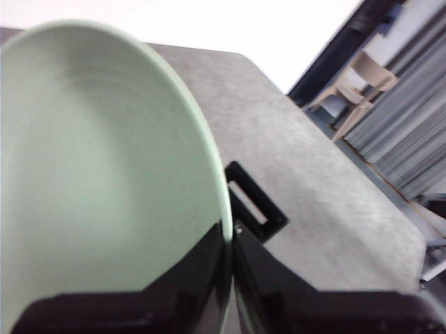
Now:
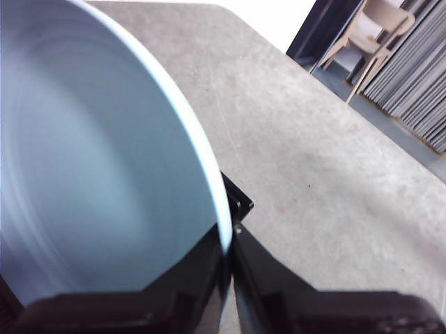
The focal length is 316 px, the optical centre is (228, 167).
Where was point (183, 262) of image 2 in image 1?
on the gripper
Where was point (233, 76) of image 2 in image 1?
[255, 118]
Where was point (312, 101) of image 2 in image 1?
[314, 145]
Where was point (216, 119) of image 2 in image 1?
[245, 153]
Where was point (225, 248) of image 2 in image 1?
moved
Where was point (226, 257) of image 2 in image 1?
on the gripper
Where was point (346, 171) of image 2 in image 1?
[341, 207]
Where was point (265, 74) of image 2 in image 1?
[279, 119]
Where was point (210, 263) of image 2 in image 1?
on the gripper
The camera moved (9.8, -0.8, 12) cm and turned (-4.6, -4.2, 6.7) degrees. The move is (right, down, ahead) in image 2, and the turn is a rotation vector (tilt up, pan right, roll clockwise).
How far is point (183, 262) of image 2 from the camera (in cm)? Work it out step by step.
Same point in image 1: it moves with the camera, so can't triangulate
Estimated depth ≈ 9.4 cm
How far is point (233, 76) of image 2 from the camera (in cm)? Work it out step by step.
Same point in image 1: (255, 118)
Lens distortion: small
With the camera's turn undone = (255, 118) rotated by (4.6, 4.2, -6.7) degrees = (272, 87)
Disparity in x = 272 − 233 = 39 px
Pixels from centre = 272 − 228 = 44 px
Depth = (focal length × move right − pixels from centre × move ahead) / disparity = (316 × 9.8 − 44 × 12) / 39 = (3096.8 − 528) / 39 = 2568.8 / 39 = 65.9 cm
